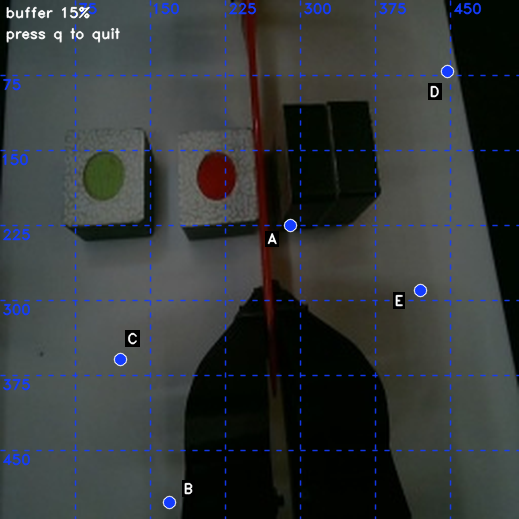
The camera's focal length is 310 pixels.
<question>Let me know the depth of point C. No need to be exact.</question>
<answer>~15 centimetres</answer>
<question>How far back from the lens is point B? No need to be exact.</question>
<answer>~15 centimetres</answer>
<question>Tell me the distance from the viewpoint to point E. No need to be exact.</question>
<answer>~17 centimetres</answer>
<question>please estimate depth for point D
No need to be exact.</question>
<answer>~19 centimetres</answer>
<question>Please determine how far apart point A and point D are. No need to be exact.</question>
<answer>~13 centimetres</answer>
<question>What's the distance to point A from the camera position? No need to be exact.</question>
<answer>~16 centimetres</answer>
